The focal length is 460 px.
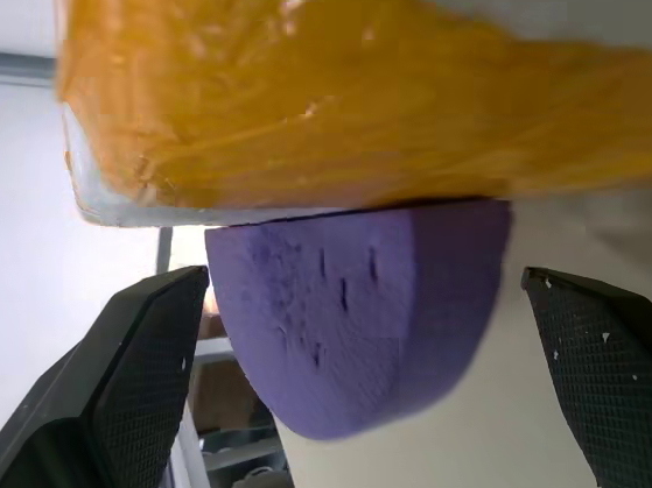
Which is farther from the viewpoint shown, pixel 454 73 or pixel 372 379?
pixel 372 379

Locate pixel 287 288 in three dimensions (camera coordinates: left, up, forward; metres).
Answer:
(0.009, -0.011, 0.110)

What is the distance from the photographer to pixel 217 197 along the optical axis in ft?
0.245

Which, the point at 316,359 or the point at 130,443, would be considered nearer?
the point at 130,443

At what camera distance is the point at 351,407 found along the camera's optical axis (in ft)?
0.330

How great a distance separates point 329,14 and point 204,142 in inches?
1.03

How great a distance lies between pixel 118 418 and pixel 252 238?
0.217ft

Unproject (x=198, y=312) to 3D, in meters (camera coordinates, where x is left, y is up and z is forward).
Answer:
(0.026, -0.014, 0.093)

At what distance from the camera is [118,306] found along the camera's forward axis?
7.4 cm

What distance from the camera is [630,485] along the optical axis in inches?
2.64

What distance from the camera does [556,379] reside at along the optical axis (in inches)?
3.45

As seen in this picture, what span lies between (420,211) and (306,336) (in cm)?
4.5

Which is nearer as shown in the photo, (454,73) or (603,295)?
(454,73)

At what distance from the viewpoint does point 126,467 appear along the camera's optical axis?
0.208ft

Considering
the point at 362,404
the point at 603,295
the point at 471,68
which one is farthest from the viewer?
the point at 362,404

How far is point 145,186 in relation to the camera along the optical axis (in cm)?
7.1

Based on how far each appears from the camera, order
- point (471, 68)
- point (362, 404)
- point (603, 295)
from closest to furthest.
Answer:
point (471, 68), point (603, 295), point (362, 404)

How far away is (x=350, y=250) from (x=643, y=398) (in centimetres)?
5.1

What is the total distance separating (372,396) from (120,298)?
2.04 inches

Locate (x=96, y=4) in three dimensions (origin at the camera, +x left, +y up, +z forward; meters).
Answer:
(0.026, 0.027, 0.051)

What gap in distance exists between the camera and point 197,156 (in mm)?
64

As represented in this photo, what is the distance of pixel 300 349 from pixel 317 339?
11mm

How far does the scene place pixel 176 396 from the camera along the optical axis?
81mm
